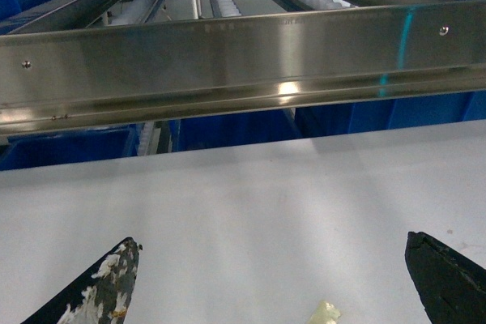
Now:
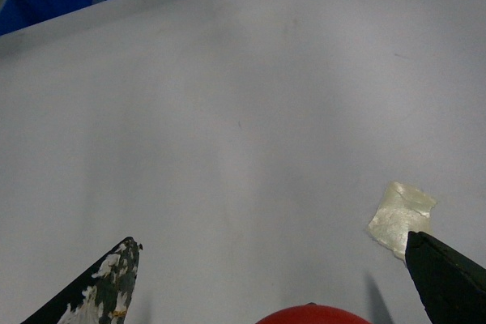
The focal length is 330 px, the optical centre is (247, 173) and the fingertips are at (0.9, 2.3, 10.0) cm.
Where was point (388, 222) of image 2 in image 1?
[318, 321]
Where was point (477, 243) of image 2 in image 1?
out of view
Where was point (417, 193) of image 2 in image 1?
[333, 308]
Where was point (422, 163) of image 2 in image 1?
[338, 292]
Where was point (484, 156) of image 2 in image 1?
[367, 294]
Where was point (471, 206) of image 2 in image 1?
[356, 320]
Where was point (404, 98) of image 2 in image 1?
[335, 255]
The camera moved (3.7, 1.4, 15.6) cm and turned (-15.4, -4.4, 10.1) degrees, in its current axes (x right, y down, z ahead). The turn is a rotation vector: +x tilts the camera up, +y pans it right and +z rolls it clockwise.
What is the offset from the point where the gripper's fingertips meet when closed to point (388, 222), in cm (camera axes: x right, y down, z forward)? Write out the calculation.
In image 1: (318, 321)
Lens distortion: small
With the camera's turn undone = (318, 321) rotated by (15.4, 4.4, -10.1) degrees = (355, 210)
Shift in x = 355 - 388 = -33 px
Pixels from centre = 355 - 247 = 108 px
Depth = (focal length × move right - pixels from centre × move ahead) / shift = (330 × 3.7 - 108 × 15.6) / (-33) = (1221 - 1684.8) / (-33) = -463.8 / (-33) = 14.1 cm
Right of the camera = (x - centre x) × depth / focal length = (388 - 247) × 14.1 / 330 = 6.0 cm
Down from the camera = (y - centre y) × depth / focal length = (222 - 173) × 14.1 / 330 = 2.1 cm
From the fingertips = (right, down, depth) - fingertips = (6.0, 2.1, 14.1) - (0.9, 2.3, 10.0) = (5.1, -0.2, 4.1) cm
Between the fingers? no
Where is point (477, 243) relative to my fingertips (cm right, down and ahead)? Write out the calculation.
In image 1: out of view, so can't triangulate
Estimated depth ≈ 12.6 cm
Right of the camera = (x - centre x) × depth / focal length = (477 - 247) × 12.6 / 330 = 8.8 cm
Down from the camera = (y - centre y) × depth / focal length = (243 - 173) × 12.6 / 330 = 2.7 cm
From the fingertips = (right, down, depth) - fingertips = (8.8, 2.7, 12.6) - (0.9, 2.3, 10.0) = (7.9, 0.4, 2.6) cm
Between the fingers? no
